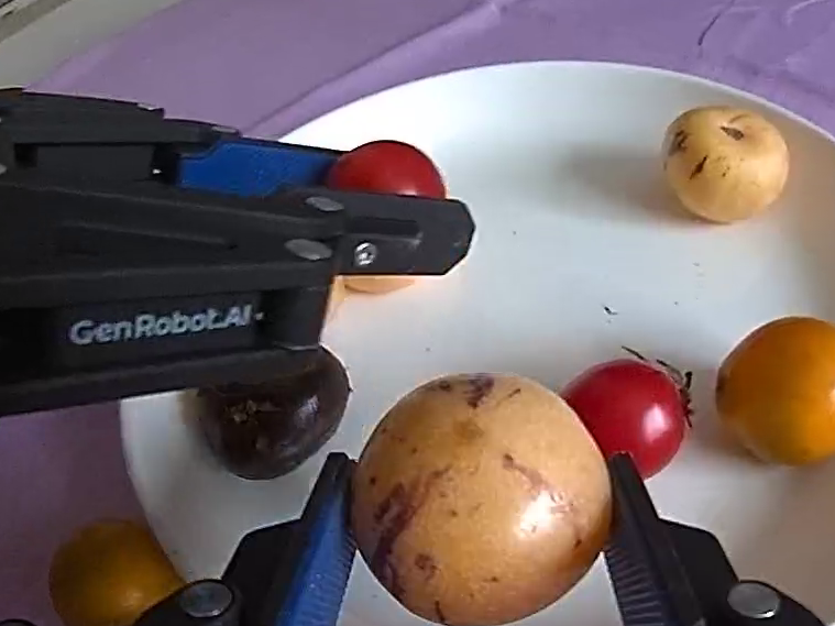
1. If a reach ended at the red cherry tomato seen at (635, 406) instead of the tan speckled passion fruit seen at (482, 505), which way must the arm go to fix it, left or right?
left
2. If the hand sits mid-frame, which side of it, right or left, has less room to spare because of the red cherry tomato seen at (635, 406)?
right
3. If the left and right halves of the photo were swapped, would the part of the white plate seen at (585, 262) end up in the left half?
yes
